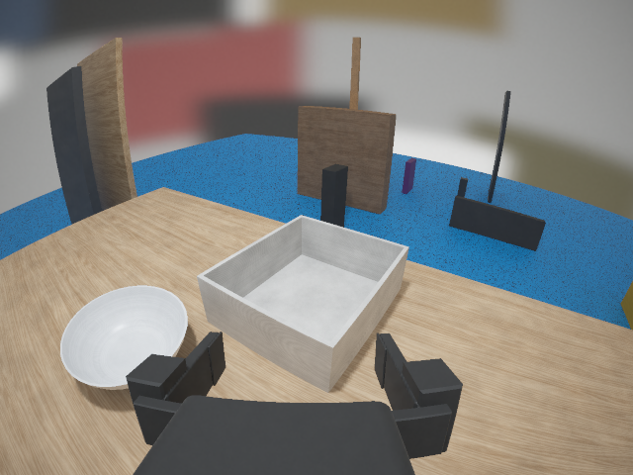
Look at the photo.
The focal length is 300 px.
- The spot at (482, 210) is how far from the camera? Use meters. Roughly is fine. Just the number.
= 2.11
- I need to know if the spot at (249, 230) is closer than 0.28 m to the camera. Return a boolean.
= False
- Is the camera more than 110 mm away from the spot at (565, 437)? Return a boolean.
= True
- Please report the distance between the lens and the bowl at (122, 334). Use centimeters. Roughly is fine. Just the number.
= 36
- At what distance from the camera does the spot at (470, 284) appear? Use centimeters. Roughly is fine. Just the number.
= 50
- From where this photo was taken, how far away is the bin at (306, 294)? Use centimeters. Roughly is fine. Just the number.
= 47
